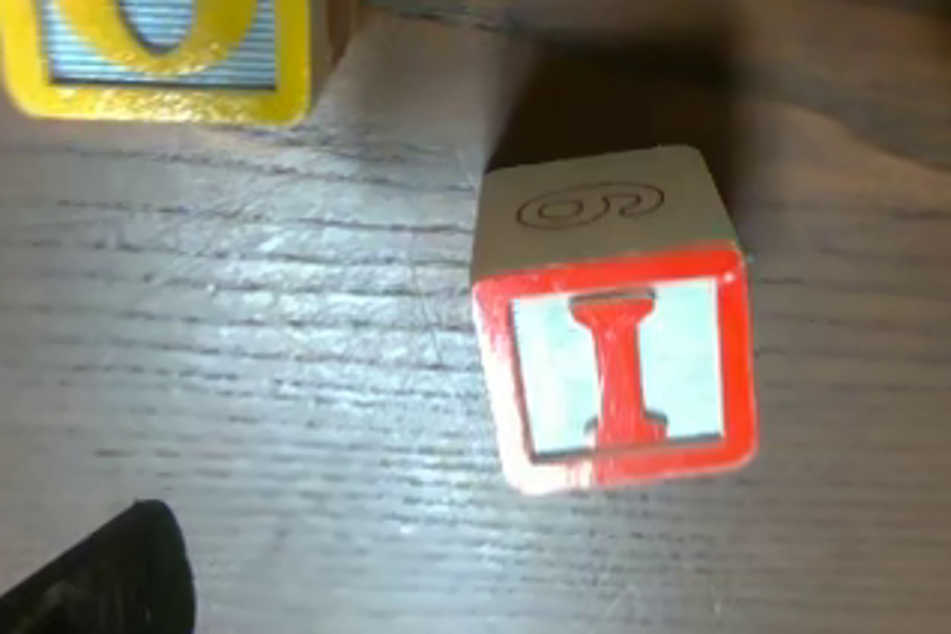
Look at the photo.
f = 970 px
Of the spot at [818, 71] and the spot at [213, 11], the spot at [818, 71] is lower.
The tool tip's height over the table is 0.050 m.
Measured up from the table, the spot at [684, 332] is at 0.031 m.
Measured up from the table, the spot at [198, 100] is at 0.030 m.
